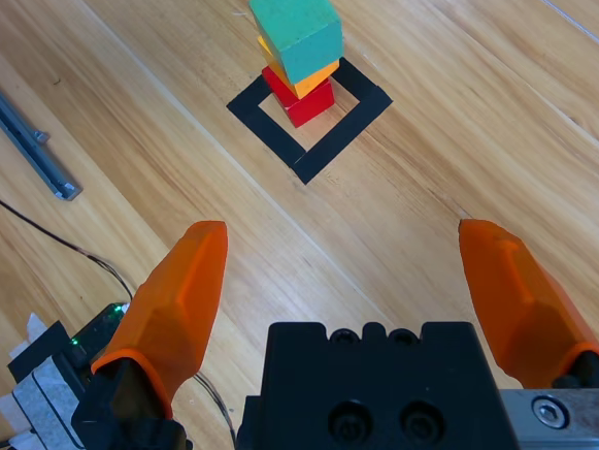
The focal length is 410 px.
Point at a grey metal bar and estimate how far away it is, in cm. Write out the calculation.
Position in the image: (29, 140)
Endpoints: (23, 155), (47, 135)
Apparent size = sqrt((47 - 23)^2 + (155 - 135)^2) = 31 px
Actual size: about 2.6 cm
Depth = focal length * actual size / apparent size = 410 * 2.6 / 31 = 34.4 cm
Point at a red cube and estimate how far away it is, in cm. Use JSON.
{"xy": [301, 109], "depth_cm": 32.0}
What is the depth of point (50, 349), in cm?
33.3
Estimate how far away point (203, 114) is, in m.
0.355
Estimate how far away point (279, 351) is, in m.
0.078
